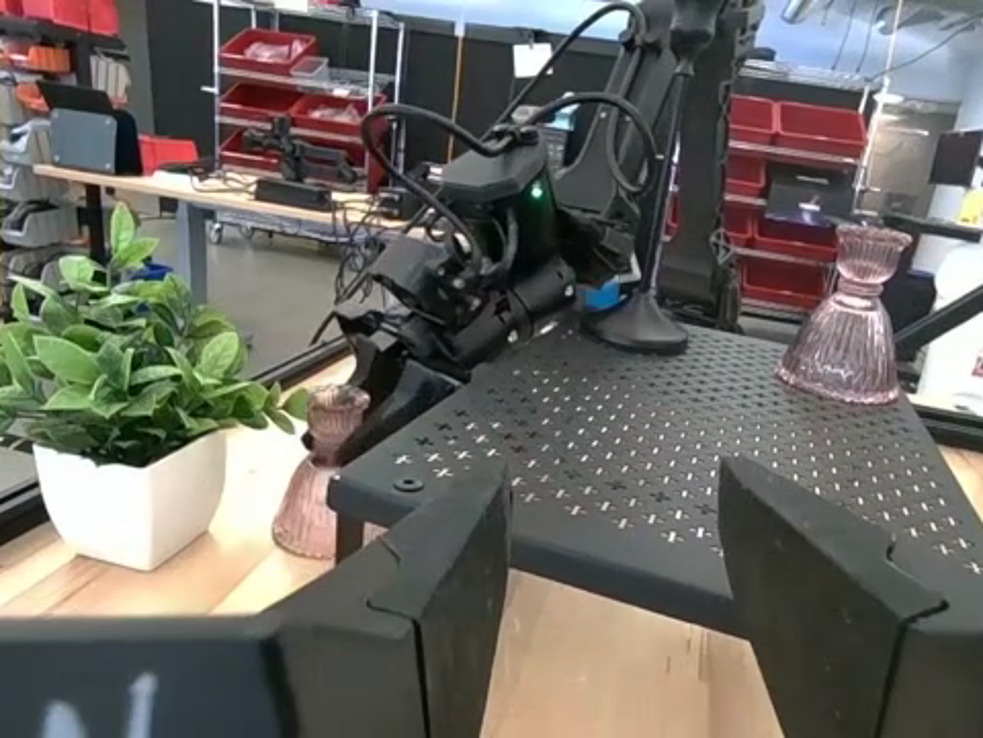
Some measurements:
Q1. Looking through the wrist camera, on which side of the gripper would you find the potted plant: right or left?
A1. left

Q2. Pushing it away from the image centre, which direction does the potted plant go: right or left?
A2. left

